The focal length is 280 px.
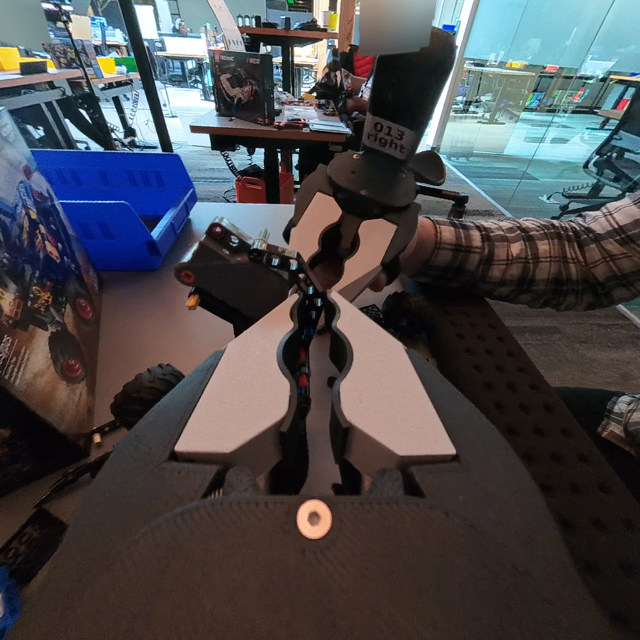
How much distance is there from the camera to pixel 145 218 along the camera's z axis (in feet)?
1.717

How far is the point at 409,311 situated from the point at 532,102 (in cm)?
451.7

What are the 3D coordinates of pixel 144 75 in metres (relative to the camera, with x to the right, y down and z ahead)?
(-0.682, -0.946, 1.095)

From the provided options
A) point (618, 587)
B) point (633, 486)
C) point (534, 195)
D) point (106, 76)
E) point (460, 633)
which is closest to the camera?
point (460, 633)

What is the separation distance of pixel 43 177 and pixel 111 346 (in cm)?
18.5

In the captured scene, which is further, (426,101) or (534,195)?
(534,195)

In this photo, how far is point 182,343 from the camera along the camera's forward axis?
1.015 ft

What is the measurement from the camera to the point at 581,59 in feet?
6.326

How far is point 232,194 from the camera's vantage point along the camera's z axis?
2.476m

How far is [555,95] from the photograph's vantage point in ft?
8.774

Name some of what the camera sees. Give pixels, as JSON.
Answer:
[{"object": "glass wall", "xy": [547, 79]}]

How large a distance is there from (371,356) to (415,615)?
6.1 centimetres

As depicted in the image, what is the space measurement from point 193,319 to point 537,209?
3.230 meters

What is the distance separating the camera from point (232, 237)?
12.6 cm

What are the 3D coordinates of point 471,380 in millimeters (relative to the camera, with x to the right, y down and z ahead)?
(143, 57, 268)

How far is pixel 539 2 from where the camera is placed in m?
2.242

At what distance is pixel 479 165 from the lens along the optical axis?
3486mm

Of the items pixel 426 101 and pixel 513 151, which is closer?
pixel 426 101
